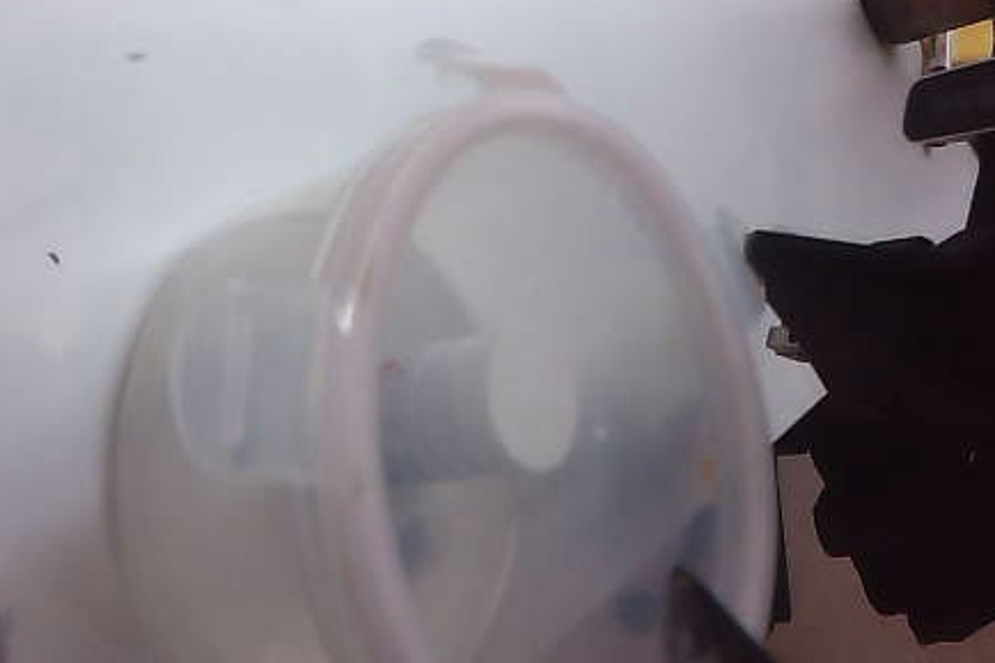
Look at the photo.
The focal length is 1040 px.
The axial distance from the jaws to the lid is 12.3 centimeters.
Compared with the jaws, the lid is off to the right.
